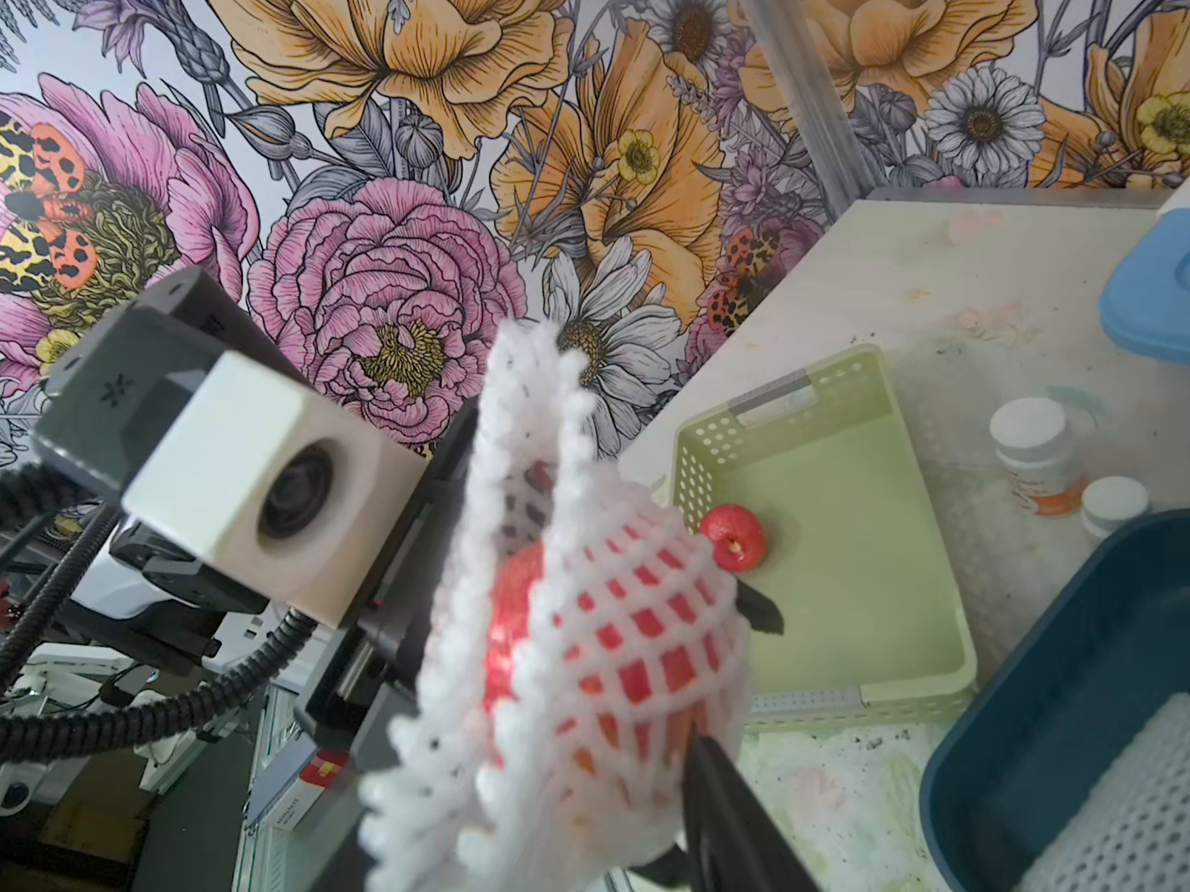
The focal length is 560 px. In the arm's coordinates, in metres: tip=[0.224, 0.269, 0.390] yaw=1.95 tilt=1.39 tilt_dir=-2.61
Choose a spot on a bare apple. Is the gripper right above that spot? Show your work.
Bare apple: pixel (733, 537)
Spot straight below the gripper: (565, 761)
Offset right in the image ≈ -0.071 m (measured parallel to the ground, though from here the point appears right of the landing spot)
Offset up in the image ≈ 0.302 m
Image right, in the arm's axes = (cos(yaw), sin(yaw)) = (cos(1.95), sin(1.95)) = (-0.370, 0.929)
Image up, in the arm's axes = (-sin(yaw), cos(yaw)) = (-0.929, -0.370)
Move = offset right · image right + offset up · image up = -0.071 · (-0.370, 0.929) + 0.302 · (-0.929, -0.370) = (-0.254, -0.178) m
Goal = tip + move = (0.224, 0.269) + (-0.254, -0.178) = (-0.030, 0.091) m
Length of the move = √((-0.254)² + (-0.178)²) = 0.310 m
Lined up (within 0.02 m)? 0.310 ≥ 0.02, so no
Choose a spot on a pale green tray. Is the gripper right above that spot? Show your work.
Pale green tray: pixel (861, 609)
Spot straight below the gripper: (565, 761)
Offset right in the image ≈ -0.002 m
Offset up in the image ≈ 0.229 m
Image right, in the arm's axes = (cos(yaw), sin(yaw)) = (cos(1.95), sin(1.95)) = (-0.370, 0.929)
Image up, in the arm's axes = (-sin(yaw), cos(yaw)) = (-0.929, -0.370)
Move = offset right · image right + offset up · image up = -0.002 · (-0.370, 0.929) + 0.229 · (-0.929, -0.370) = (-0.212, -0.087) m
Goal = tip + move = (0.224, 0.269) + (-0.212, -0.087) = (0.012, 0.182) m
Length of the move = √((-0.212)² + (-0.087)²) = 0.229 m
Lined up (within 0.02 m)? 0.229 ≥ 0.02, so no
